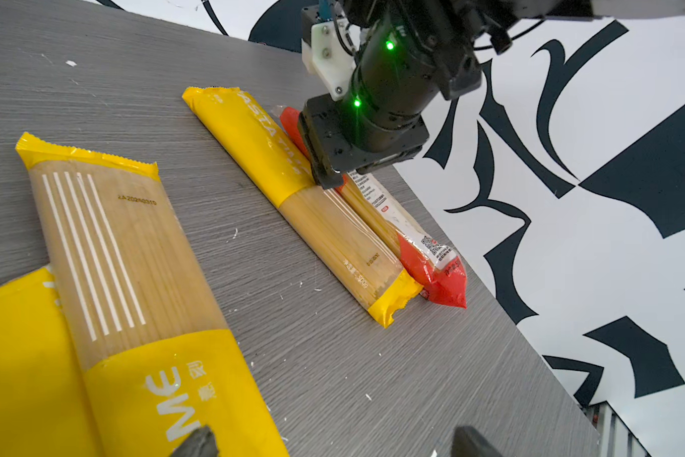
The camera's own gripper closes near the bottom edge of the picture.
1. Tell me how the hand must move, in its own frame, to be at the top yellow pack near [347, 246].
Right: 0.8 inches, down: 2.2 inches and forward: 9.6 inches
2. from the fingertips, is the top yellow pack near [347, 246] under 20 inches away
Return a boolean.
True
